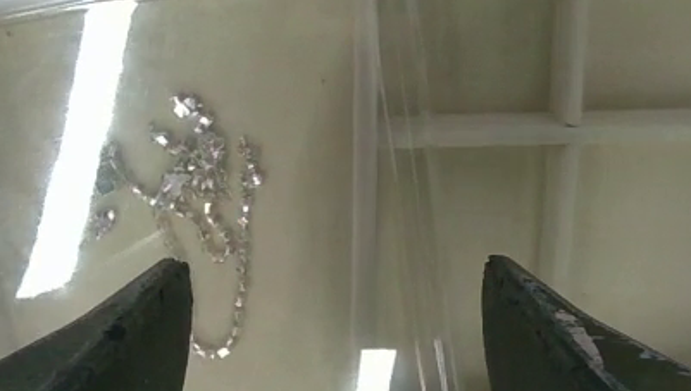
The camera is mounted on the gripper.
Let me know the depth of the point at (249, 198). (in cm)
Roughly 16.9 cm
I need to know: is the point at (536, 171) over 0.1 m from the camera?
Yes
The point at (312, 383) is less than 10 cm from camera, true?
No
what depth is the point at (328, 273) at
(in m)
Roughly 0.172 m
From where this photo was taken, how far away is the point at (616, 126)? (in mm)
Roughly 157 mm
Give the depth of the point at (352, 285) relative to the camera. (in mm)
Roughly 173 mm
